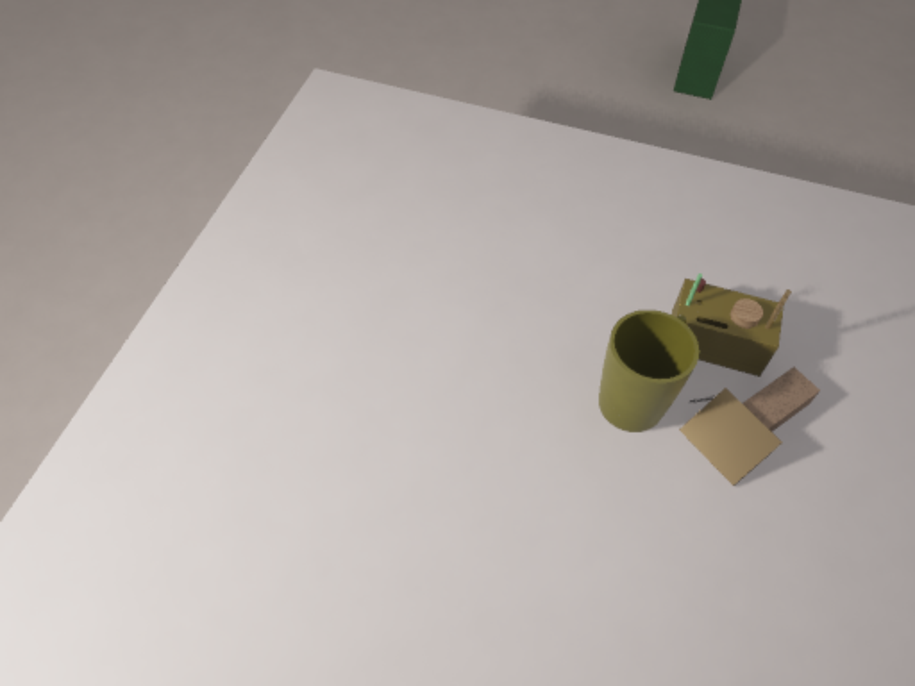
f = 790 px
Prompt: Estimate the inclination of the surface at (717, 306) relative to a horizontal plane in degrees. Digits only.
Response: 0

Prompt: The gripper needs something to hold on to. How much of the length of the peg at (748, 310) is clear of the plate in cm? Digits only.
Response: 1.3

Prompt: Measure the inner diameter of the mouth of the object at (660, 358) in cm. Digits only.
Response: 8.6

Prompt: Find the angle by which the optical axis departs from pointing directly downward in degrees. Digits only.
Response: 34

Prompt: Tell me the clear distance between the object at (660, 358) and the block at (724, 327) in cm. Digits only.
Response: 1.1

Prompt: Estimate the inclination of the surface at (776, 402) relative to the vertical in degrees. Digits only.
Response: 90

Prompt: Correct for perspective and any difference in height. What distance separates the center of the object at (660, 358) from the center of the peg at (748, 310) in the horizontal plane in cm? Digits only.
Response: 15.8

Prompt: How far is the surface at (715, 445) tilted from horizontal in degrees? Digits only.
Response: 32

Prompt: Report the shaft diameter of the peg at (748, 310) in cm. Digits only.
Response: 3.4

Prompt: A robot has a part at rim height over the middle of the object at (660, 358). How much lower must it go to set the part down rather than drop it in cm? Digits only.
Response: 12.3

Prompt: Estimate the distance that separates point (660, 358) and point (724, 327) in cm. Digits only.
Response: 9.4

